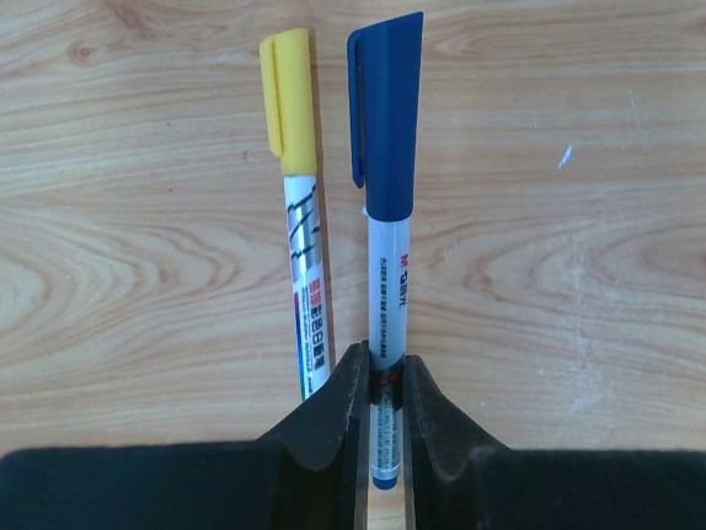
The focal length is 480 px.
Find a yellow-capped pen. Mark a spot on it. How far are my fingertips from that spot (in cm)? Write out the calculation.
Where the fingertips would meet: pixel (387, 359), depth ≈ 14.9 cm
Yellow-capped pen: pixel (285, 60), depth ≈ 13.7 cm
Forward = object depth − fingertip depth = 13.7 − 14.9 = -1.2 cm
Right of the fingertips ≈ -2.9 cm
Down from the fingertips ≈ -8.7 cm
Total distance = √(forward² + right² + down²) = √((-1.2)² + (-2.9)² + (-8.7)²) = 9.2 cm
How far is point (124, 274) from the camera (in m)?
0.168
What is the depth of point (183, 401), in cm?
17.9
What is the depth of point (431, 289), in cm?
16.1
